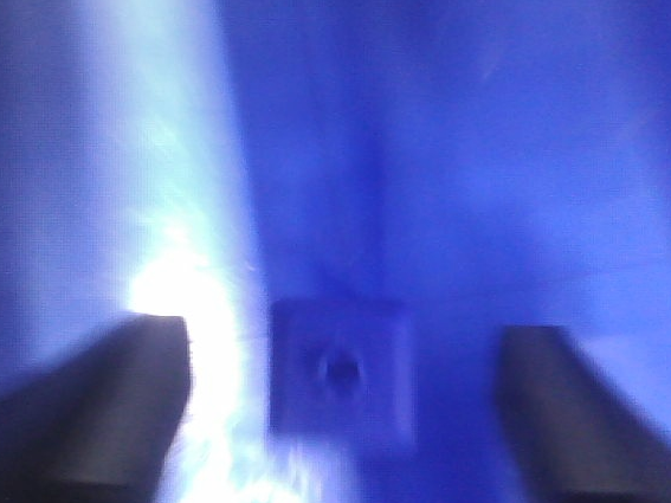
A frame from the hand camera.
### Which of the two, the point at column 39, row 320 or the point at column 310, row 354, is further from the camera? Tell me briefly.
I think the point at column 39, row 320.

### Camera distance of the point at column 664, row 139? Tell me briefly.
About 26.0 centimeters.

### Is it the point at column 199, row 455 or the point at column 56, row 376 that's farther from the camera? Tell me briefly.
The point at column 199, row 455, I'd say.

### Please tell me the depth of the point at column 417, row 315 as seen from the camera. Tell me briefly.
Roughly 25.9 centimeters from the viewpoint.

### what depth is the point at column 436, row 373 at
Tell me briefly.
Roughly 25.6 centimeters.

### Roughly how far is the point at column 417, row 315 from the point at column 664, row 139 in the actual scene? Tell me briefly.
I get 13.4 centimeters.

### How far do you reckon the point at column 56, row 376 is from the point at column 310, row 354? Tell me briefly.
~9.6 centimeters

